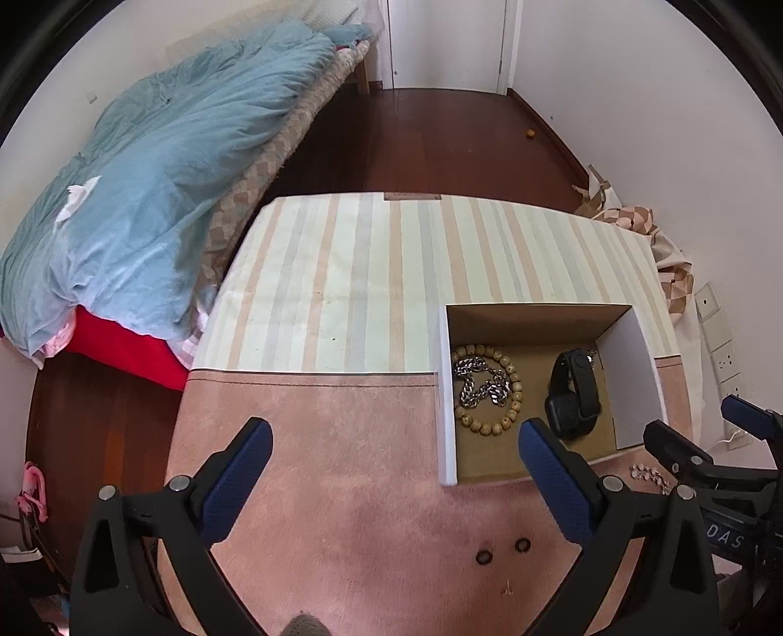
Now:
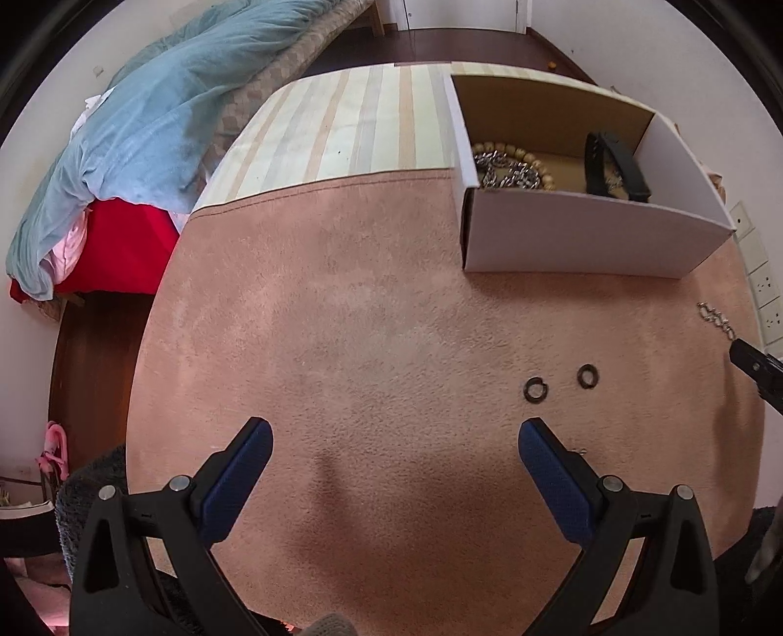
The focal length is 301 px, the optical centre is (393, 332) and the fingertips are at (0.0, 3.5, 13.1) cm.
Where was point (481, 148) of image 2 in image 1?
[463, 353]
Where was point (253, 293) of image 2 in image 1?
[273, 480]
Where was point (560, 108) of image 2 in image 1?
[540, 319]
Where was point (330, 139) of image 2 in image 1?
[324, 315]
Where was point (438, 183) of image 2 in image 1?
[423, 392]
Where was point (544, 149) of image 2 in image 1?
[519, 342]
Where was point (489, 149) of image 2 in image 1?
[470, 353]
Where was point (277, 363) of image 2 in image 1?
[302, 541]
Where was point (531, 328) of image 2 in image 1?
[485, 518]
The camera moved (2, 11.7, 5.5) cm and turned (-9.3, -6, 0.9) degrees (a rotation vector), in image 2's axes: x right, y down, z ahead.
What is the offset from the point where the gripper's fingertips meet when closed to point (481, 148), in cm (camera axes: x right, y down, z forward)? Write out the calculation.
Same point in image 1: (463, 353)
Lens distortion: too large to triangulate
Depth by eye ~ 19.1 cm
Right of the camera ~ 6.7 cm
Down from the camera ~ -13.9 cm
From the fingertips = (right, down, depth) - fingertips = (6.7, -13.9, 19.1) - (0.0, 3.5, 13.1) = (6.7, -17.4, 6.0) cm
Between the fingers? no
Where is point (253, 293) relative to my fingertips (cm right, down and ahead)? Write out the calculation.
Same point in image 1: (273, 480)
Lens distortion: too large to triangulate
Depth by eye ~ 18.9 cm
Right of the camera ~ -9.6 cm
Down from the camera ~ -2.6 cm
From the fingertips = (right, down, depth) - fingertips = (-9.6, -2.6, 18.9) - (0.0, 3.5, 13.1) = (-9.6, -6.1, 5.8) cm
Between the fingers? no
